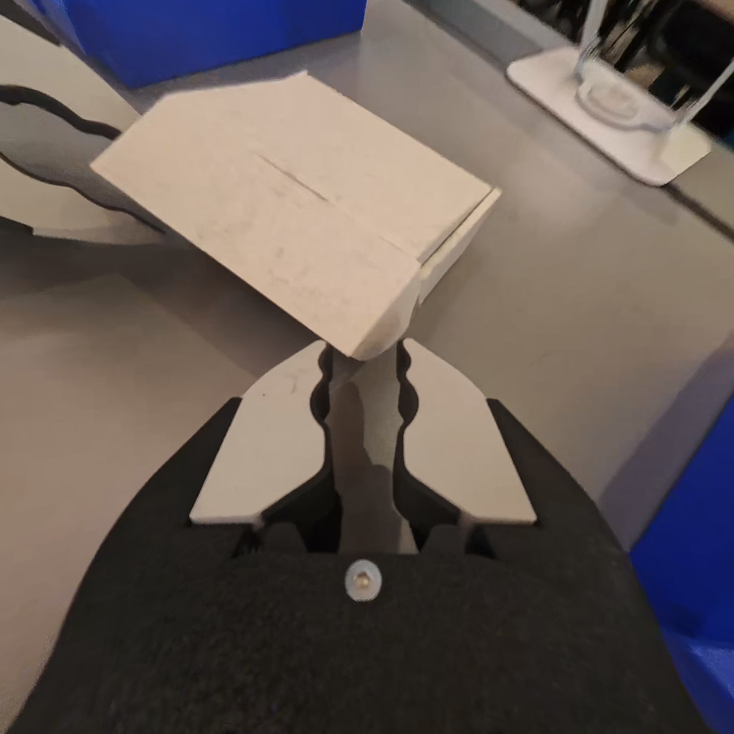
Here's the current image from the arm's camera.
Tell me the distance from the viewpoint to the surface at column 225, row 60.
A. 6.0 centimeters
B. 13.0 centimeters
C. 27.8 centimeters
C. 27.8 centimeters
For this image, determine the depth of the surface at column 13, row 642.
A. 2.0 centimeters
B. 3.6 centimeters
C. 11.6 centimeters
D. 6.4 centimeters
C. 11.6 centimeters
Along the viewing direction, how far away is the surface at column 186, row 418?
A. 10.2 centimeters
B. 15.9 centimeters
B. 15.9 centimeters
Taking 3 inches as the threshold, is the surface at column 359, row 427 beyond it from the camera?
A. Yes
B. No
A. Yes
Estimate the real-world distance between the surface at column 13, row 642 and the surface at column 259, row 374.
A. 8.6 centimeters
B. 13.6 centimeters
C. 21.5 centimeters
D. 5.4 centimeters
B. 13.6 centimeters
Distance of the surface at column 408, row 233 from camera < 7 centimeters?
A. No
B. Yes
A. No
